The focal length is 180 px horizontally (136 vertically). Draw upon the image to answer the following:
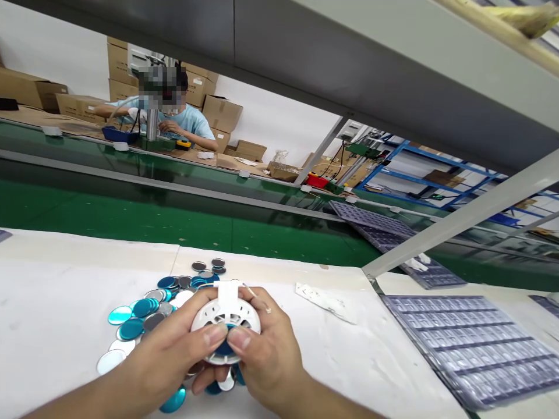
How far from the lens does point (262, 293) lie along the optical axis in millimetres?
203

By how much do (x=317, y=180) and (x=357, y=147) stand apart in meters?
0.304

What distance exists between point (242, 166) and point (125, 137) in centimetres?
57.4

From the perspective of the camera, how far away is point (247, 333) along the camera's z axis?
146mm

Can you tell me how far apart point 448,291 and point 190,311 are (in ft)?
2.392

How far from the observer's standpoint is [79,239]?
0.282 m

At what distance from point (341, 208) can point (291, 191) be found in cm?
31.9

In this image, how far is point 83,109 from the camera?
1.594 metres

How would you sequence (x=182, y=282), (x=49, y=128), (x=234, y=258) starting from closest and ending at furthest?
1. (x=182, y=282)
2. (x=234, y=258)
3. (x=49, y=128)

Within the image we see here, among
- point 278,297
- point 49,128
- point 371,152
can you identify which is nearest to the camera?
point 278,297

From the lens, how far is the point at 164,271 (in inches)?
11.67

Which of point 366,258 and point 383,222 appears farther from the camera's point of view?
point 383,222

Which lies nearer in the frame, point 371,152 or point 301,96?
point 301,96

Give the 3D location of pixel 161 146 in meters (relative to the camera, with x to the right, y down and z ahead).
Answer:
(-0.584, -0.414, 0.822)

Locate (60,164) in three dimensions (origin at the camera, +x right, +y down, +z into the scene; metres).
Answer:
(-0.647, -0.179, 0.437)

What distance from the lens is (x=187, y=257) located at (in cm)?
34.0

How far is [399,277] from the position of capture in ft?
1.934

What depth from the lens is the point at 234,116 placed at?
2.065 metres

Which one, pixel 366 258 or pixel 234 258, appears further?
pixel 366 258

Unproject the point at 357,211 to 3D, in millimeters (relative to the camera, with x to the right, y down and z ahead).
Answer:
(358, 13, 945)

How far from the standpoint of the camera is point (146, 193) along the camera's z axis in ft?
3.166

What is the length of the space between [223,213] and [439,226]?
2.768 ft

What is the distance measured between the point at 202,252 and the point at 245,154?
252.9cm
